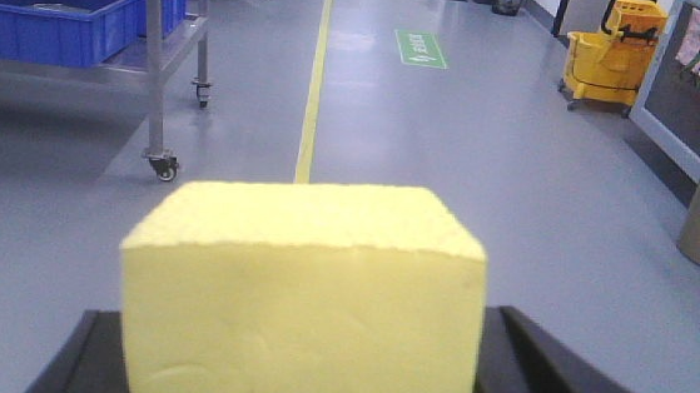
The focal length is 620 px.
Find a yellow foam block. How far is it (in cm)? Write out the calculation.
Pixel: (302, 341)
Opposite edges: (123, 342), (480, 342)
Size in pixels = 480 − 123 = 357 px
True size ≈ 5.0 cm
Depth = focal length × true size ÷ size in pixels = 620 × 5.0 ÷ 357 = 8.7 cm
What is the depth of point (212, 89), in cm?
285.1
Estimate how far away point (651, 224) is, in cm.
212.8
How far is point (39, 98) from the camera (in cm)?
259.9
